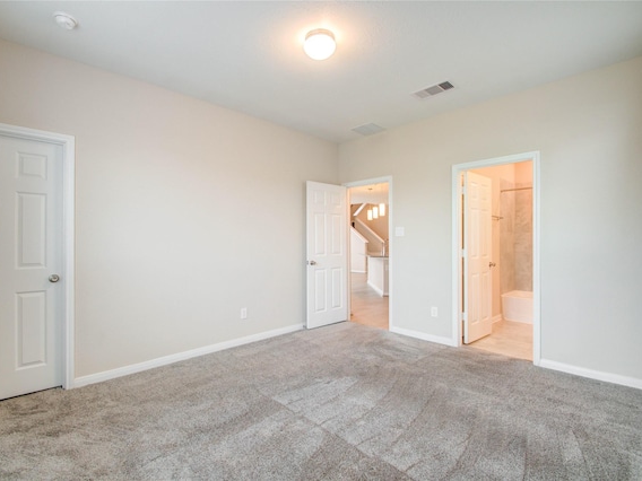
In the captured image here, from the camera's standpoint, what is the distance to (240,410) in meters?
2.32

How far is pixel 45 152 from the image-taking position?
2567mm

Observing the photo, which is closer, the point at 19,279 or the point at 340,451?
the point at 340,451

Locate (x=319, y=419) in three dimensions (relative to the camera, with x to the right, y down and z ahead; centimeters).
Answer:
(-2, 125, 221)

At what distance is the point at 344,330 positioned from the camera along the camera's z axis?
4.41 m

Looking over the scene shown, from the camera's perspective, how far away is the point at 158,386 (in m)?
2.67

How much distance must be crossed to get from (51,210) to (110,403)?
166cm

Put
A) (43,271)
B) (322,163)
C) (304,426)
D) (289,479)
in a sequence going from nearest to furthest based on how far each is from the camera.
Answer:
(289,479) < (304,426) < (43,271) < (322,163)

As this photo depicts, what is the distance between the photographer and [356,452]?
1873mm

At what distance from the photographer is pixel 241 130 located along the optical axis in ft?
12.5

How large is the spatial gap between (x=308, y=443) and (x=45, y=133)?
3.08 metres

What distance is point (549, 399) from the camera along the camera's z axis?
101 inches

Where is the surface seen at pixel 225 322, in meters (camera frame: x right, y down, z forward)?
(-1.11, 0.95, 3.63)

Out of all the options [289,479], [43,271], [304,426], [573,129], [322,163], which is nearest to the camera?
[289,479]

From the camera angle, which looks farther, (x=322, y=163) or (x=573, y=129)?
(x=322, y=163)

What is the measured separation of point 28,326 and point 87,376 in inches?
24.4

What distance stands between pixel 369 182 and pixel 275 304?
87.0 inches

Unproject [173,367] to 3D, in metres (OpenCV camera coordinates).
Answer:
(-1.46, 1.25, 3.07)

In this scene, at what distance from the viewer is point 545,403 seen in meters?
2.49

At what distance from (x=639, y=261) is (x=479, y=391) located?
1735 millimetres

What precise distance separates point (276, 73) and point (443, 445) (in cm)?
315

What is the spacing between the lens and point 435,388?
2.70 m

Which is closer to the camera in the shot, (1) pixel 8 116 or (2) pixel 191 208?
(1) pixel 8 116
